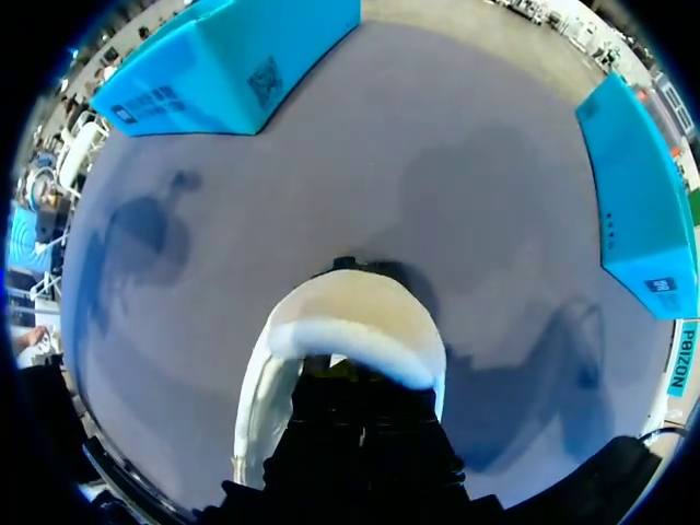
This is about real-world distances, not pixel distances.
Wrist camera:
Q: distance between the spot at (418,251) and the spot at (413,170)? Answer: 6.9 cm.
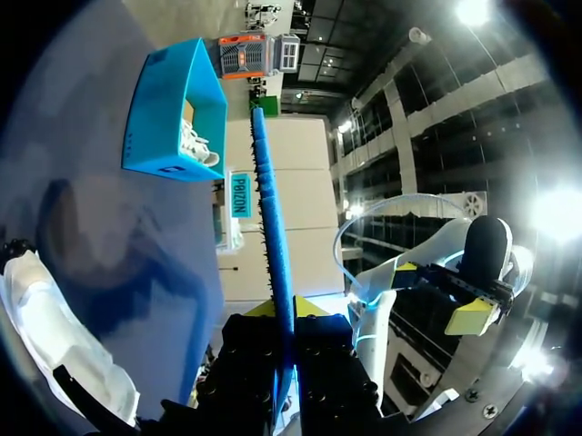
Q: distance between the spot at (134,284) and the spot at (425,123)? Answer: 572.6 cm.
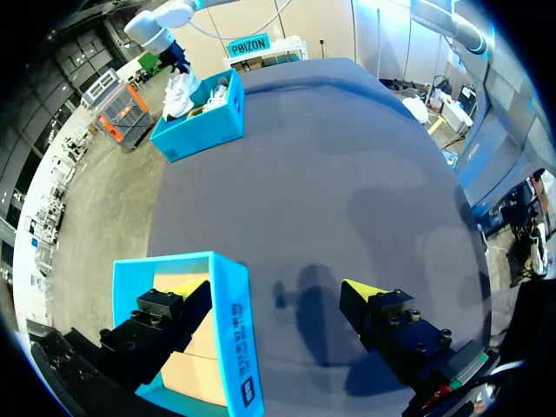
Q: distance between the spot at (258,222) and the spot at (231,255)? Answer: 9.8 cm.
